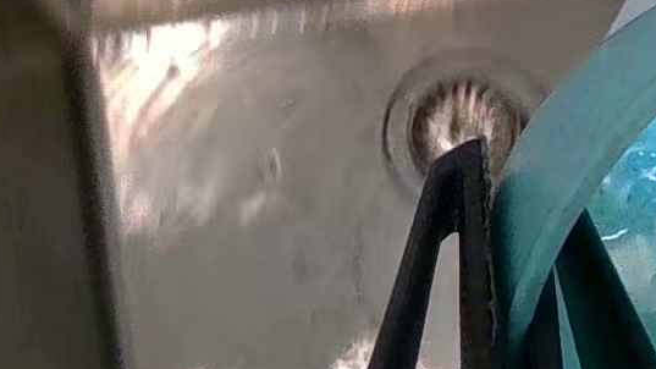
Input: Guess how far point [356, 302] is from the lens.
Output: 0.492 meters.
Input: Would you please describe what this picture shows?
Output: The picture shows the inside of a metal sink, with dark gripper fingers and a curved, translucent teal object on the right.
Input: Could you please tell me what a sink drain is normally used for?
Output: A sink drain is normally used to let water flow out of the sink.
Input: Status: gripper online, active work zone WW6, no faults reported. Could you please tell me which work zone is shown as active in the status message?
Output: The active work zone is WW6.
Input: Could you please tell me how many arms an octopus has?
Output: An octopus has eight arms.
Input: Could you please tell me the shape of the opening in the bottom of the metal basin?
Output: The opening is round.
